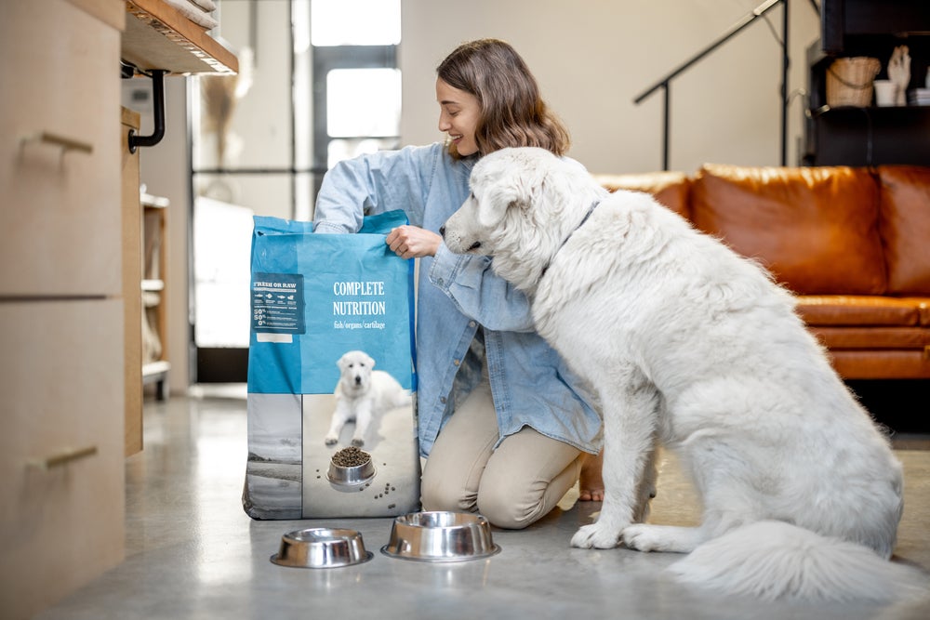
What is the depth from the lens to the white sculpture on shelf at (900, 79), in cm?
480.5
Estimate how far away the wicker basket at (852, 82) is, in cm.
478.9
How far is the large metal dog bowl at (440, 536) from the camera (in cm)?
196.0
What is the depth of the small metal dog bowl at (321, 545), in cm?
189.1
